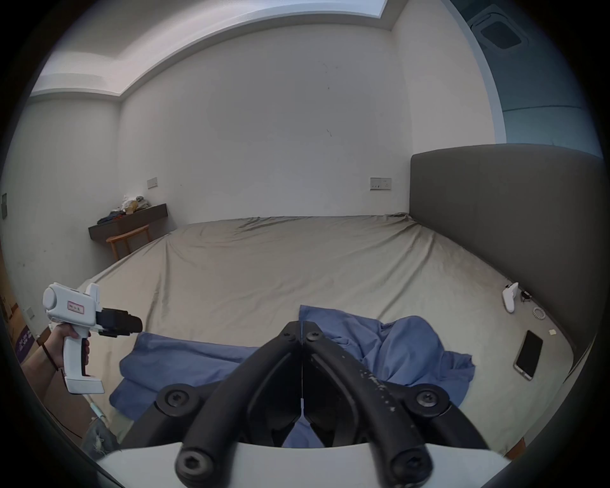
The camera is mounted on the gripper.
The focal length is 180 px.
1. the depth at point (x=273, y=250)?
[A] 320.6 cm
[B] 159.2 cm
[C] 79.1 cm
C
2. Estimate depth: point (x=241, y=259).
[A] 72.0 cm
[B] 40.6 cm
A
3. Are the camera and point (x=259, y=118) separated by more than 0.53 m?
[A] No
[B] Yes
B
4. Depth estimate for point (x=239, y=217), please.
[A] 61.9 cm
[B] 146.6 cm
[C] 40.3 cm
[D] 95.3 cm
B
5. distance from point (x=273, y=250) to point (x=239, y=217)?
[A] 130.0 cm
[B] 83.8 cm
B
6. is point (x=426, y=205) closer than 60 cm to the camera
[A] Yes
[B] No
B
